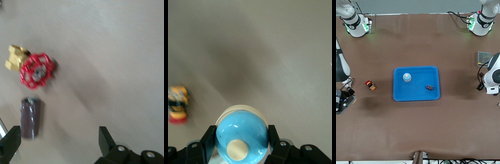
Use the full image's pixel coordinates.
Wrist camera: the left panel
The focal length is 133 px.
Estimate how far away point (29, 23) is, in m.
0.199
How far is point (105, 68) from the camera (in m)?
0.174
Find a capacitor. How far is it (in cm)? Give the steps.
Position in the image: (29, 118)
Edge pixels: (28, 138), (31, 97)
Apparent size = sqrt((31 - 28)^2 + (138 - 97)^2) = 41 px
Actual size: about 6.5 cm
Distance = focal length * actual size / apparent size = 133 * 6.5 / 41 = 21.1 cm
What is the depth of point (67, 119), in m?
0.208
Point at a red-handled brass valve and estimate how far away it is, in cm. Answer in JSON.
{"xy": [35, 70], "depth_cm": 16.6}
